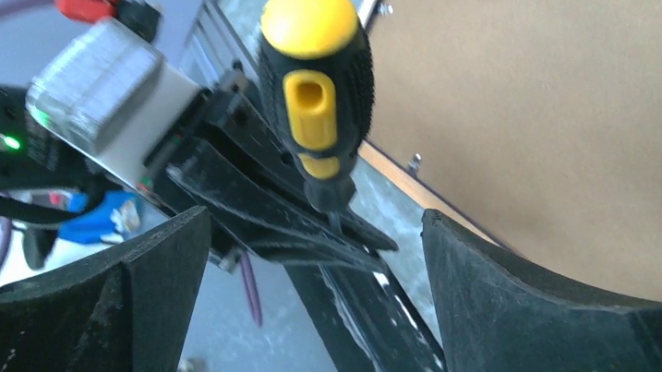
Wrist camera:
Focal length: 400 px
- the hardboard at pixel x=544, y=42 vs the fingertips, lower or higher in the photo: higher
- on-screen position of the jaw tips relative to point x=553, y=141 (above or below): below
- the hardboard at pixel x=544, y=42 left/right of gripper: right
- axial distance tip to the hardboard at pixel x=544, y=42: 16 centimetres
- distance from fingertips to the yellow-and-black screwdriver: 7 centimetres
